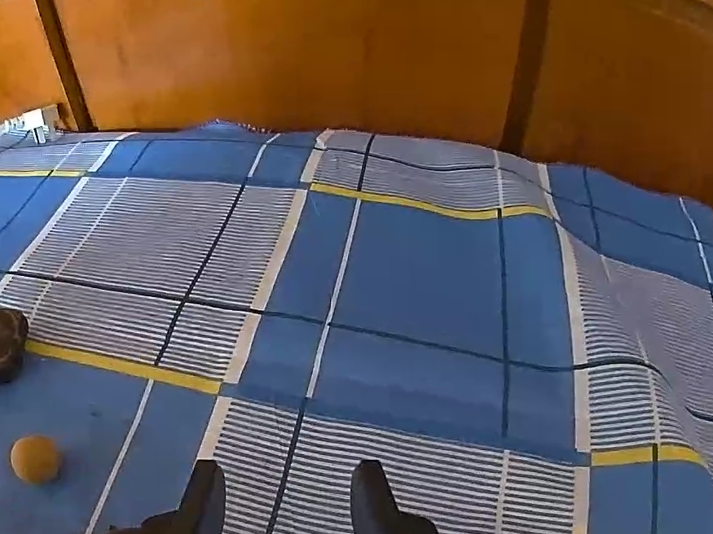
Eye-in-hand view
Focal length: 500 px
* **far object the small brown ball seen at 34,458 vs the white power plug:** the white power plug
